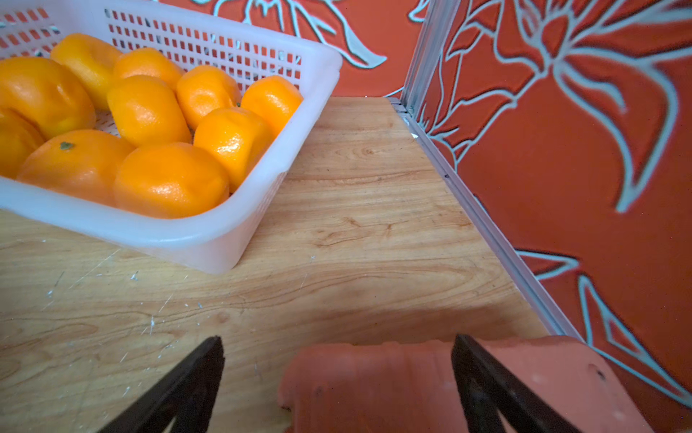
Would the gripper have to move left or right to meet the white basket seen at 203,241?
left
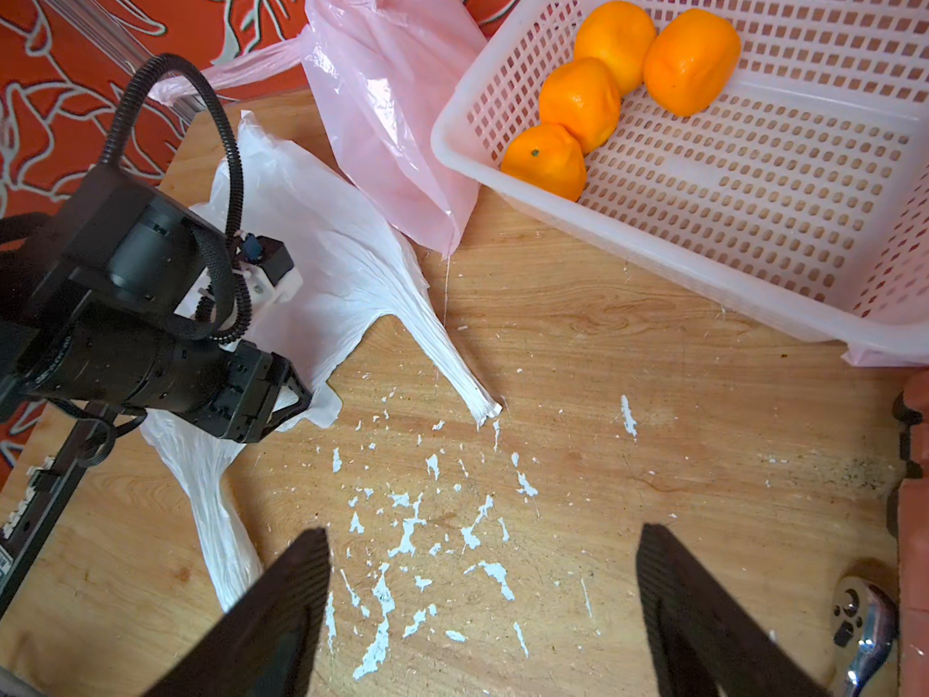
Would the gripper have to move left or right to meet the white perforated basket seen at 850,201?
right
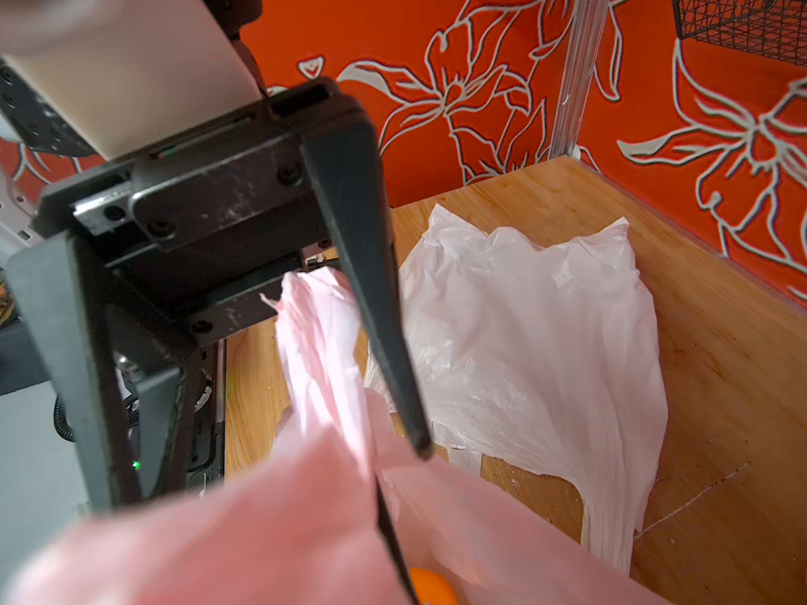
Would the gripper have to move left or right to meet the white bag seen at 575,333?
right
